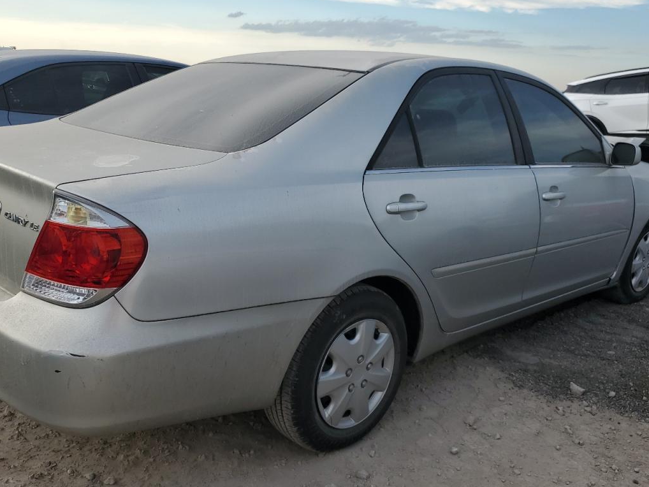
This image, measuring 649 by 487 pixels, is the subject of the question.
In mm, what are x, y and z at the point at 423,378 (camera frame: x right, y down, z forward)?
(500, 681, 3360)

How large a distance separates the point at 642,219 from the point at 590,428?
1927 millimetres

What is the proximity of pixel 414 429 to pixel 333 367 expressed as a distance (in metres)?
0.63

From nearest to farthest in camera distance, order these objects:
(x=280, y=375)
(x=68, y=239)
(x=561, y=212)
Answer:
(x=68, y=239) < (x=280, y=375) < (x=561, y=212)

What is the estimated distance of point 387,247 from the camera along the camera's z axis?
100.0 inches

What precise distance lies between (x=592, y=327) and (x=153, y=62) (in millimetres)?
4106

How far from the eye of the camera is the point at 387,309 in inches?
104

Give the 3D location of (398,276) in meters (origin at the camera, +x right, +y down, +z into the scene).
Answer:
(0.29, 0.13, 2.62)

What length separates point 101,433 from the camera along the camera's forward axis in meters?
2.02

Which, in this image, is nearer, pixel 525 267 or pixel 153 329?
pixel 153 329

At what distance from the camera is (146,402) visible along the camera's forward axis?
2.01 m

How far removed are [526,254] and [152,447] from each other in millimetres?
1968

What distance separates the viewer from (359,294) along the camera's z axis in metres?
2.49

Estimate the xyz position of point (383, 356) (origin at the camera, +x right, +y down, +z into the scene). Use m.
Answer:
(0.24, 0.46, 2.70)

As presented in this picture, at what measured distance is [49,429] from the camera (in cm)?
267

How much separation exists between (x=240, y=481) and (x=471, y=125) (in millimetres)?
1883

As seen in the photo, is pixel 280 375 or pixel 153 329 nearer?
pixel 153 329

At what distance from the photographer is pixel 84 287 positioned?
6.25ft

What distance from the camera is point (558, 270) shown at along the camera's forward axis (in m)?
3.64

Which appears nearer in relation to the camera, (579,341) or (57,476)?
(57,476)

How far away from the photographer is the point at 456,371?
11.4 ft

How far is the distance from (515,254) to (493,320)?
13.7 inches

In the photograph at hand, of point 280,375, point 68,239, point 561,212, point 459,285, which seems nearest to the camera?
point 68,239
